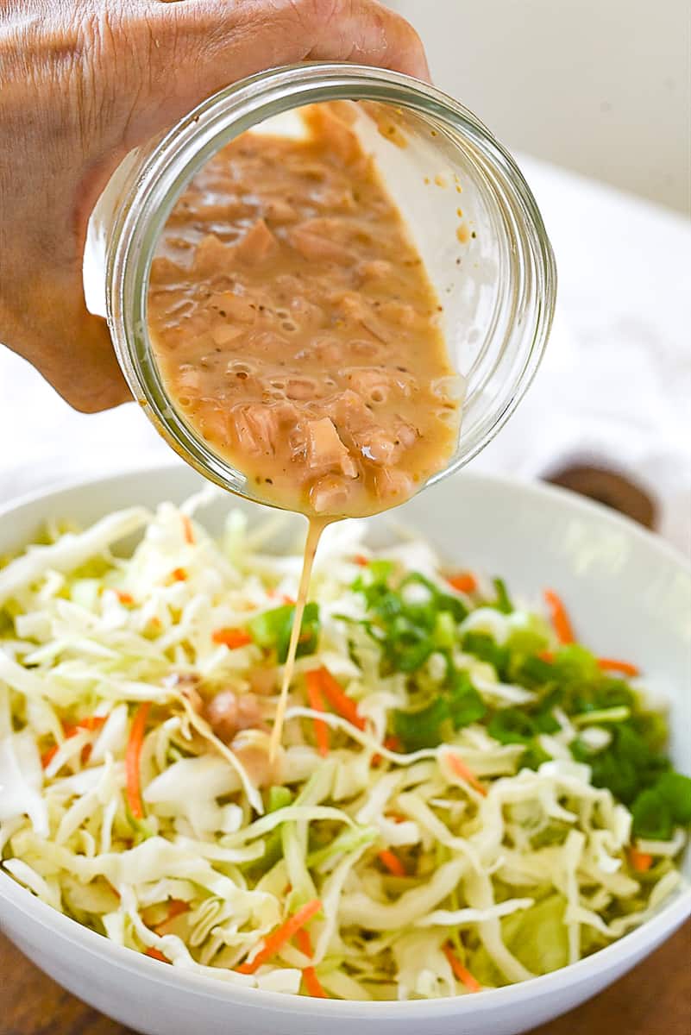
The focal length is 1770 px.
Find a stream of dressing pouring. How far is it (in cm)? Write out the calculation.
Location: (296, 626)
Endpoints: (271, 761), (318, 518)
Apparent span = √((318 - 271)² + (761 - 518)²) = 248 px
True span ≈ 5.1 cm
Distance from the camera = focal length · true span / apparent span = 1770 · 5.1 / 248 = 36.4 cm
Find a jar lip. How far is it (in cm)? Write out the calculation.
Location: (228, 128)
Endpoints: (109, 283), (513, 161)
Apparent span = √((513 - 109)² + (283 - 161)²) = 422 px
True span ≈ 7.6 cm
Distance from the camera = focal length · true span / apparent span = 1770 · 7.6 / 422 = 31.9 cm
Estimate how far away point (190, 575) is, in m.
0.417
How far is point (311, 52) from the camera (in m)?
0.330
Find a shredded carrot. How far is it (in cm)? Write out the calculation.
Location: (135, 760)
Endpoints: (135, 818), (141, 704)
Apparent span = √((141 - 135)² + (818 - 704)²) = 114 px
True span ≈ 2.4 cm
Distance from the camera = focal length · true span / apparent span = 1770 · 2.4 / 114 = 37.3 cm
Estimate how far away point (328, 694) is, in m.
0.402
